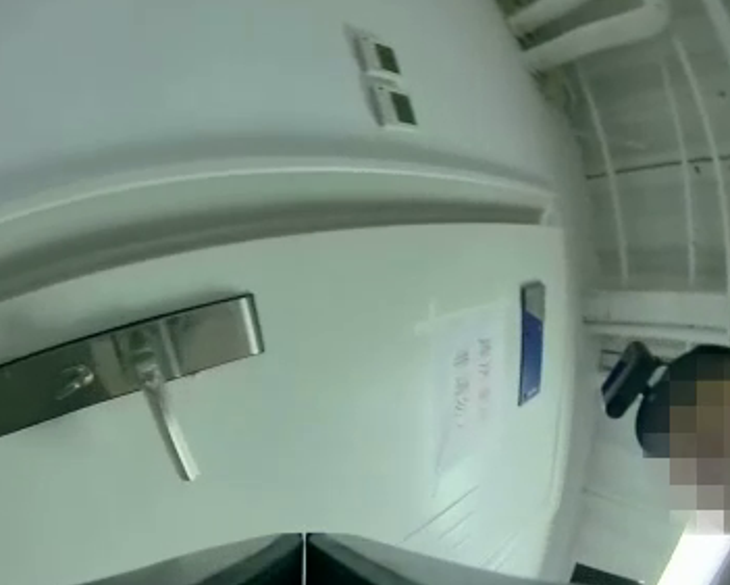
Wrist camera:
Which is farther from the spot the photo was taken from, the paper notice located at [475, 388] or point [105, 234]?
The paper notice located at [475, 388]
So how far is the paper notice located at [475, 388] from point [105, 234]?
Around 65.2 centimeters
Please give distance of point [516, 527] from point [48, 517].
Around 113.0 centimeters
